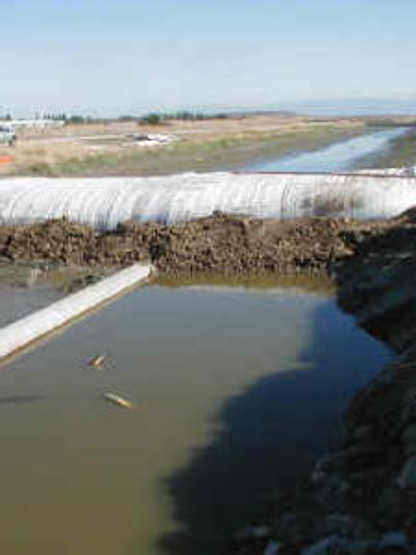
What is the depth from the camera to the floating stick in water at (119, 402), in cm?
757.8
